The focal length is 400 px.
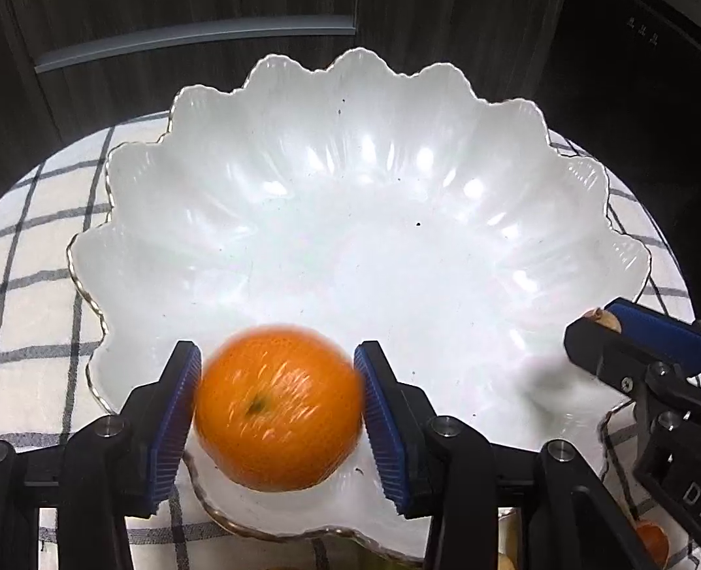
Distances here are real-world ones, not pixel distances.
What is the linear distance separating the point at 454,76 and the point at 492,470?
0.840 ft

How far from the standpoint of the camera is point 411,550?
0.342ft

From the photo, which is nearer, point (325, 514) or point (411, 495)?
point (411, 495)

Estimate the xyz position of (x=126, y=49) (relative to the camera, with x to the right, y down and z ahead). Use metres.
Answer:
(-0.364, -0.397, 0.513)

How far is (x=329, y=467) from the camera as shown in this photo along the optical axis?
3.73 inches

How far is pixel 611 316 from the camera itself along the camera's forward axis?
5.43 inches

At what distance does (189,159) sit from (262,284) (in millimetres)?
85

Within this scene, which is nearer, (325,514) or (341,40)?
(325,514)

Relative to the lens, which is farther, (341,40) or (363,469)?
(341,40)

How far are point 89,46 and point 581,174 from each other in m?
0.728

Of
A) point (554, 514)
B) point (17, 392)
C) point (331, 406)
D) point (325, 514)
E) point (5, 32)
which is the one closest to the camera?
point (554, 514)

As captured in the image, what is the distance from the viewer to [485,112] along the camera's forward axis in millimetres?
248

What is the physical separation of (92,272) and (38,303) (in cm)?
9.6

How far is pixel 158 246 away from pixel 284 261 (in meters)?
0.071

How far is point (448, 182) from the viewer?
0.876ft

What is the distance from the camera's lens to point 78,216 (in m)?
0.230

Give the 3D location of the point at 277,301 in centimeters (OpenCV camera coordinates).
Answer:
(-3.8, 0.9, 21.1)

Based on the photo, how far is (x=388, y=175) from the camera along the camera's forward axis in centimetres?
27.0

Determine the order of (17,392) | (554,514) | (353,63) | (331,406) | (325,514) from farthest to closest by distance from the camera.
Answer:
(353,63) → (17,392) → (325,514) → (331,406) → (554,514)

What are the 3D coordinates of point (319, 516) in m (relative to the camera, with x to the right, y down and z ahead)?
(-0.007, 0.078, 0.120)

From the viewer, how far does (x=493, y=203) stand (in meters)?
0.258

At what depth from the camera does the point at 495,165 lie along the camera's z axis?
25.5 centimetres

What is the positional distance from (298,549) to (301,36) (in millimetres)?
691
